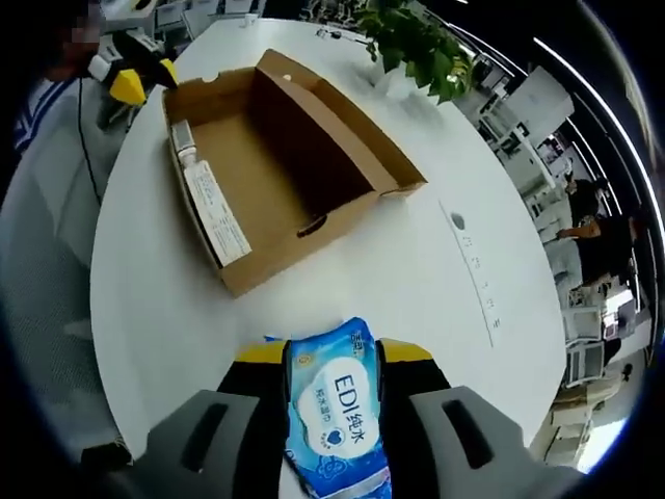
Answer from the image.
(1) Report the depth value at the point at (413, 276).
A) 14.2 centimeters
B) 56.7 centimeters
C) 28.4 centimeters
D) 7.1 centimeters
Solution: C
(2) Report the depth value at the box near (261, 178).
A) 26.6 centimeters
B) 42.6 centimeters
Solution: A
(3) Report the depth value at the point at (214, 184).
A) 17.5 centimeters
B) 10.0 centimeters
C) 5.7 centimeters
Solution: A
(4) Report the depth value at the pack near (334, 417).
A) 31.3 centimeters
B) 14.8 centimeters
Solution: B
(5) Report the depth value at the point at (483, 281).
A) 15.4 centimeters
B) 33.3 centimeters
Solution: B
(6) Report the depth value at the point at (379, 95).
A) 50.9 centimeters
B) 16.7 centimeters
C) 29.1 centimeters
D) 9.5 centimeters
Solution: A
